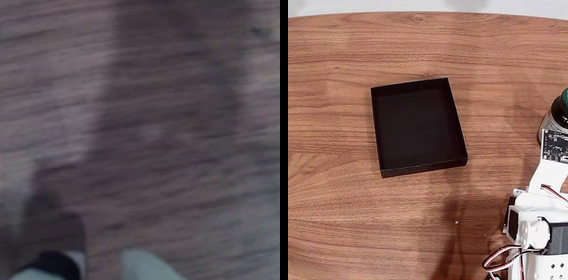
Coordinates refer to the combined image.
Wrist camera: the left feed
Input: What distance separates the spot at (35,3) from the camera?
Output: 13 cm, roughly.
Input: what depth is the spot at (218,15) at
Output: 13 cm.
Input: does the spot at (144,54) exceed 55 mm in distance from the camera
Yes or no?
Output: Yes
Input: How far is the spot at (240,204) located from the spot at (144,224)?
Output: Just about 3 cm.
